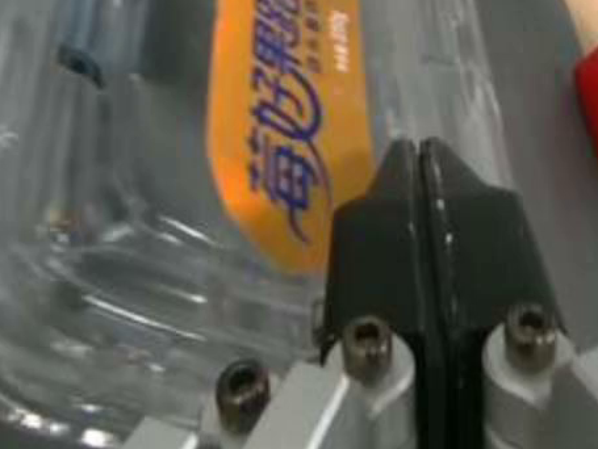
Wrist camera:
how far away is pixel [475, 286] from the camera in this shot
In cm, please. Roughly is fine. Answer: 11 cm
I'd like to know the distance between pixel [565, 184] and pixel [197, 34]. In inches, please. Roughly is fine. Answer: 9 in
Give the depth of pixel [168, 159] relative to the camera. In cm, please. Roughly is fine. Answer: 16 cm
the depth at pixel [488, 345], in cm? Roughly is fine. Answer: 10 cm
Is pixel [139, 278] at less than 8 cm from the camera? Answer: no
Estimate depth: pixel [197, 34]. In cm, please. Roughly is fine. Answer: 18 cm
